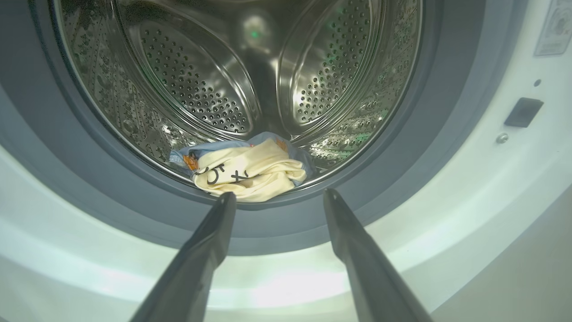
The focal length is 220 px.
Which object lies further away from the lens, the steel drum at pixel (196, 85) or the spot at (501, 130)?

the steel drum at pixel (196, 85)

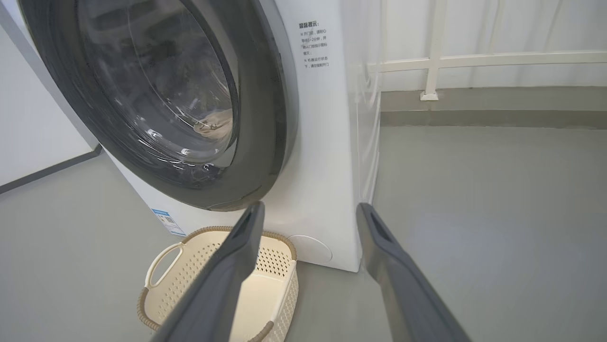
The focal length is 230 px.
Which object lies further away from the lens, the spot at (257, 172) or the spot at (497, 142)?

the spot at (497, 142)

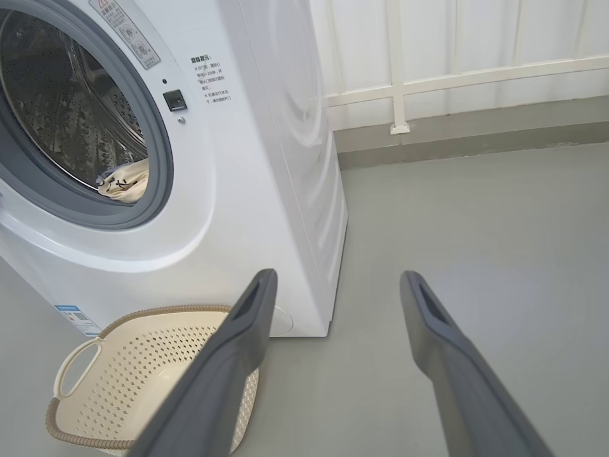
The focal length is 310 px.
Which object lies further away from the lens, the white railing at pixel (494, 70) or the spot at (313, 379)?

the white railing at pixel (494, 70)

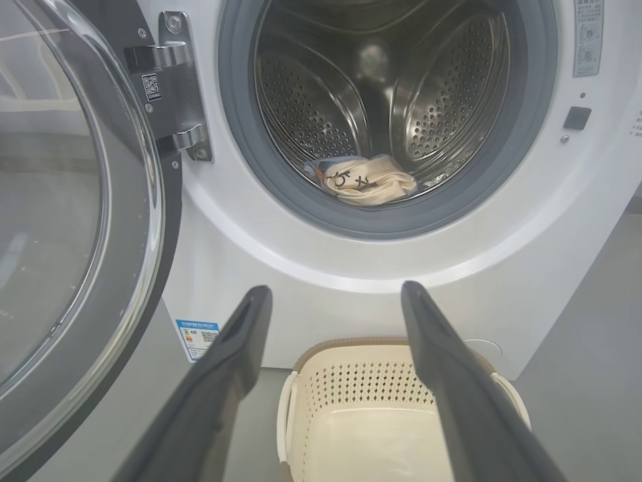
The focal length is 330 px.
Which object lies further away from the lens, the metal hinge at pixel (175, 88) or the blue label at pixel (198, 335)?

the blue label

